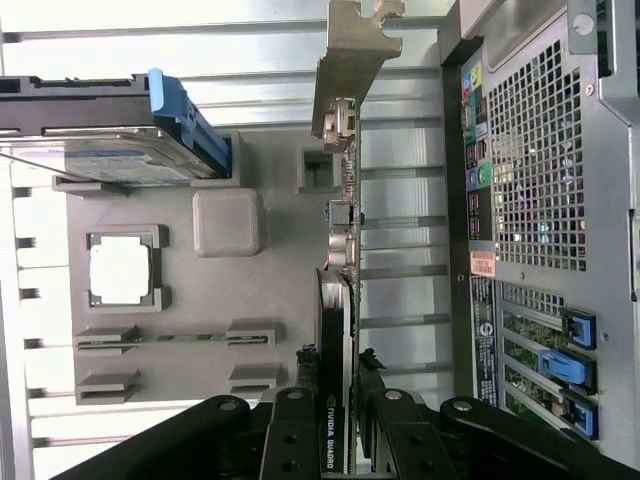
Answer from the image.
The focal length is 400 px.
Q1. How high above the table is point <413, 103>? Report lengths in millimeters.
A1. 0 millimetres

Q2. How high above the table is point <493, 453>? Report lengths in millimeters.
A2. 230 millimetres

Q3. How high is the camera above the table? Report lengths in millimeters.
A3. 317 millimetres

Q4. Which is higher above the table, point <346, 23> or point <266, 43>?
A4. Point <346, 23>

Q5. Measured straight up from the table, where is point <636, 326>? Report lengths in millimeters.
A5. 170 millimetres

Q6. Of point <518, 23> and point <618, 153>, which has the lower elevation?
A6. Point <518, 23>

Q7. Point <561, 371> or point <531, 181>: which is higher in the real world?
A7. Point <561, 371>

